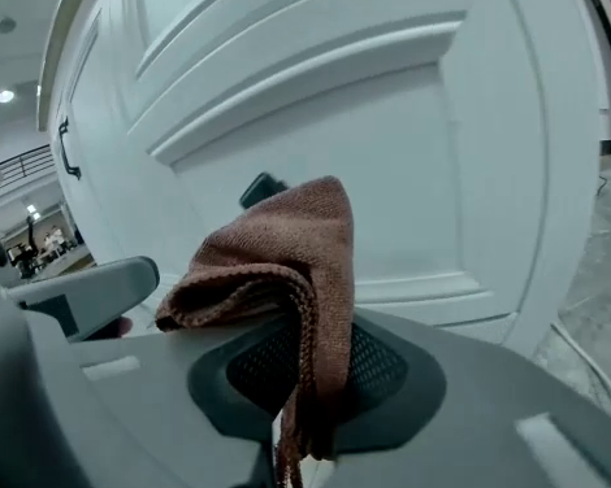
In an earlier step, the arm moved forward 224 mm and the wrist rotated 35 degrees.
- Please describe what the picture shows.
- A grey gripper holds a folded brown cloth in front of a white panelled surface fitted with dark hardware, with part of a room visible in the background.
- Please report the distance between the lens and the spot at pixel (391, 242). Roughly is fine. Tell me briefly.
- Approximately 0.11m.
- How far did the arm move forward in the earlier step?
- The arm moved forward 224 mm.
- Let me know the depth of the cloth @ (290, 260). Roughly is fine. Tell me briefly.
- 0.08m or so.
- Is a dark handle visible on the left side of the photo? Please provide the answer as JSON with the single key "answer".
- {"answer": "yes"}
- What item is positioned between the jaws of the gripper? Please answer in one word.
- Cloth
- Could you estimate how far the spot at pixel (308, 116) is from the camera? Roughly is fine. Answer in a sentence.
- The depth is 0.09m.
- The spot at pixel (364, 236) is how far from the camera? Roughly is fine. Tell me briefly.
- Depth: 0.12m.
